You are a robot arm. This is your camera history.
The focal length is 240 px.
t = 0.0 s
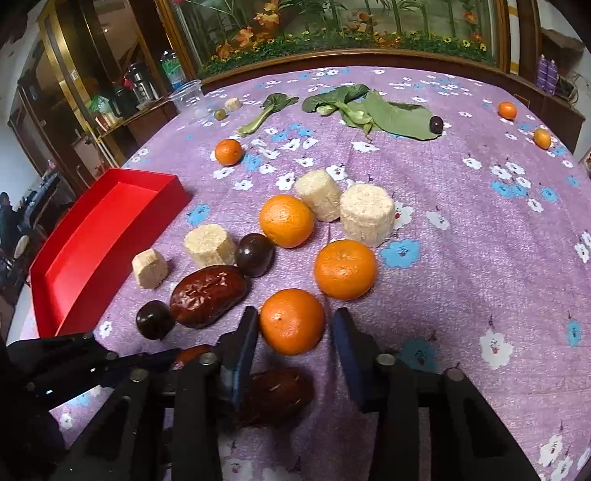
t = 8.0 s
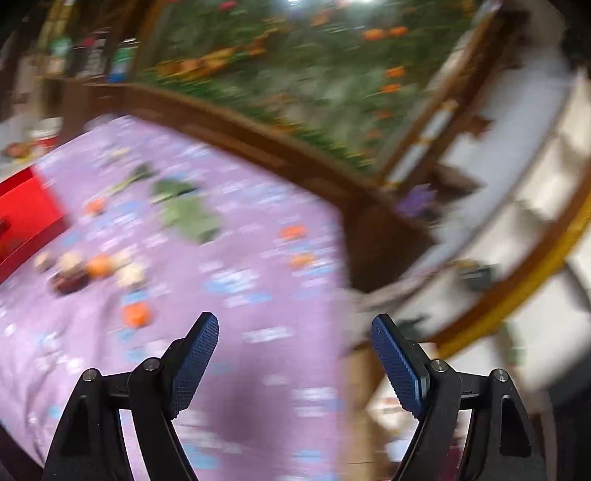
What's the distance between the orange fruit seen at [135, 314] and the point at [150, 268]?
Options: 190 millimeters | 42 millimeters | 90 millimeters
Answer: 90 millimeters
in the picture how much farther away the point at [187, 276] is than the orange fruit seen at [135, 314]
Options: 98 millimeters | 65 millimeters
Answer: 98 millimeters
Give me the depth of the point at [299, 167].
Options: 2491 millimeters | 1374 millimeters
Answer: 1374 millimeters
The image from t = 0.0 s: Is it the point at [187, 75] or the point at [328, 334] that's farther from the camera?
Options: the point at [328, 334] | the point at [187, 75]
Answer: the point at [187, 75]
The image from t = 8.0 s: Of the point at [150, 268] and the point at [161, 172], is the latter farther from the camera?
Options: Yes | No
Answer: Yes
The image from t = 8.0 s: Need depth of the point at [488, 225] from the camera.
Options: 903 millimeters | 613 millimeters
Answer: 903 millimeters
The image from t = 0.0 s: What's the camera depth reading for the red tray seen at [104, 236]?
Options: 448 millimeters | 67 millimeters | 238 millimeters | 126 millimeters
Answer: 238 millimeters
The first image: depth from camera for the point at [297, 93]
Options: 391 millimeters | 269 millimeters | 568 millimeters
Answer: 391 millimeters
